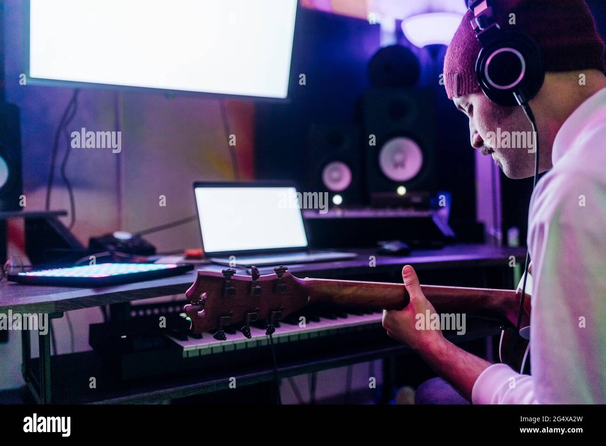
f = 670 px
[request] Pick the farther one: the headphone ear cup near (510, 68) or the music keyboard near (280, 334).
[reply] the music keyboard
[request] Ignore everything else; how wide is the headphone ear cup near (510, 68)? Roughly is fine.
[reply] 0.10 m
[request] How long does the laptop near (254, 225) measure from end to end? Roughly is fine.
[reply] 0.40 m
